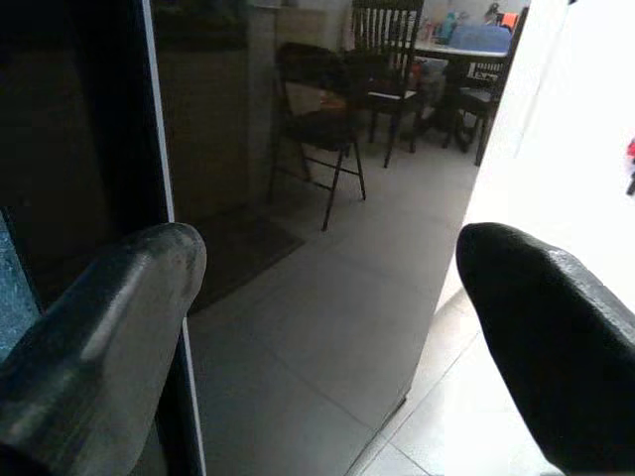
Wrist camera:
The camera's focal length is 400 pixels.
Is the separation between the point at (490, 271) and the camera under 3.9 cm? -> No.
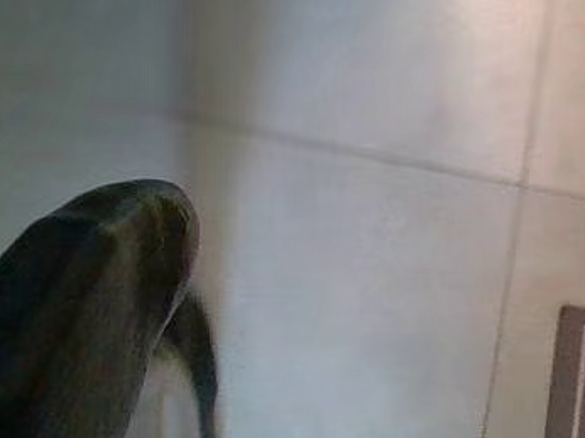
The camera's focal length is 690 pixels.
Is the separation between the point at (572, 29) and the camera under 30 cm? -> No.
